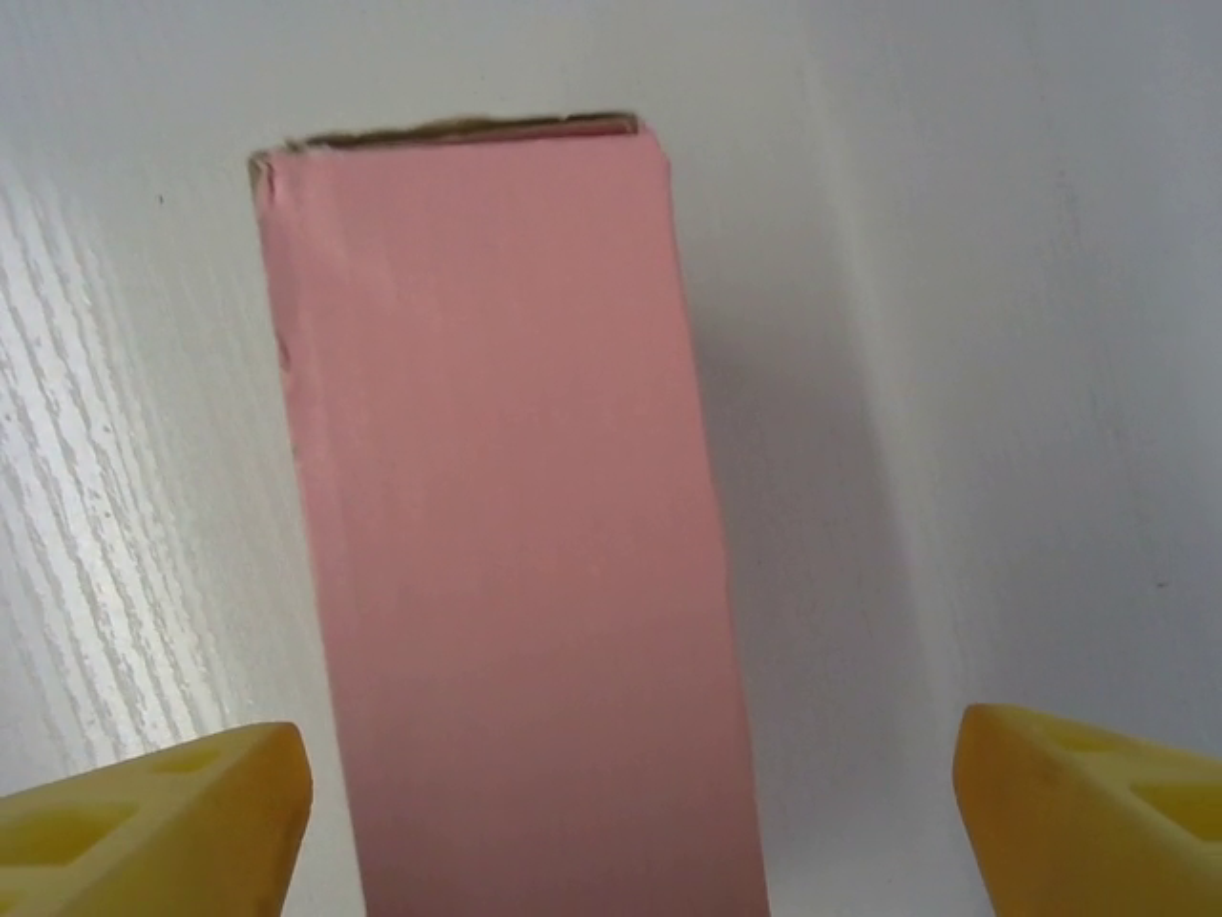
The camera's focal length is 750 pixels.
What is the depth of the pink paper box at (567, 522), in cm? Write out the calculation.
Actual size ~ 3.7 cm
Edge pixels: (314, 560), (715, 501)
Size in the image = sqrt((715 - 314)**2 + (560 - 501)**2) = 405 px
Distance from the camera = focal length * actual size / size in the image = 750 * 3.7 / 405 = 6.9 cm
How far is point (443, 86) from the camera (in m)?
0.165
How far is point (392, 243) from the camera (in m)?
0.066
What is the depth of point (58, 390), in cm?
15.5
